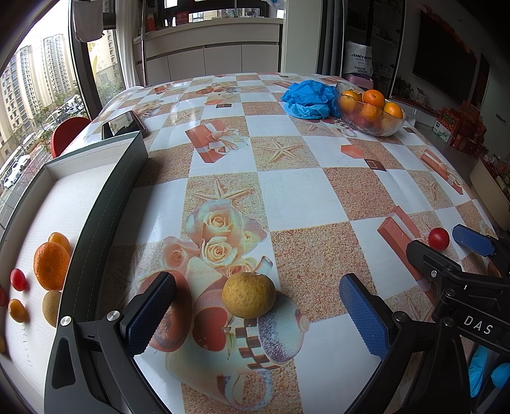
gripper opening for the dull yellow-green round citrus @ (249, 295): 2.7 cm
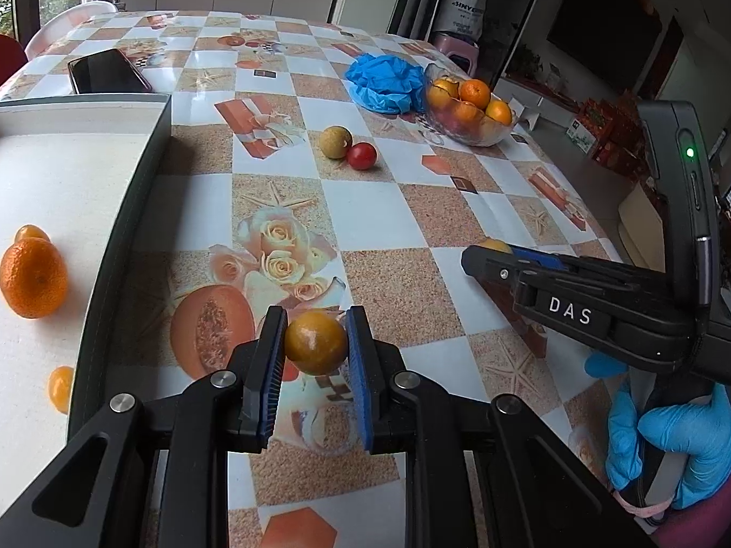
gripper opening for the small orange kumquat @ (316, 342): 2.1 cm
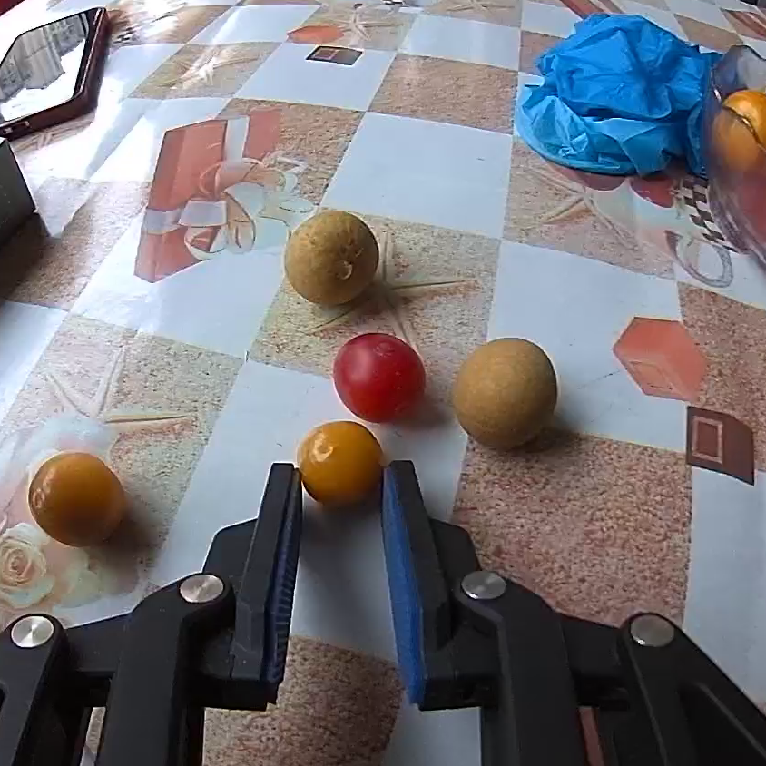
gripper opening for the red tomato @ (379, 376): 2.2 cm
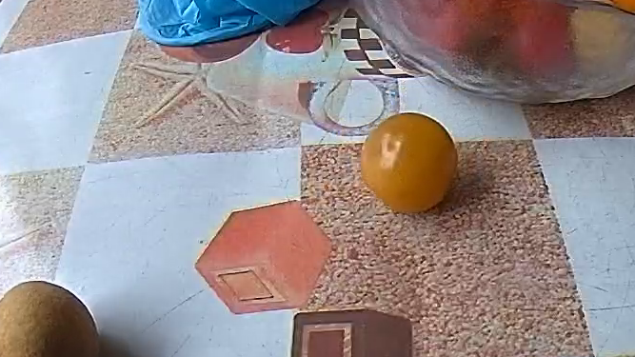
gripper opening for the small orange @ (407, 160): 2.3 cm
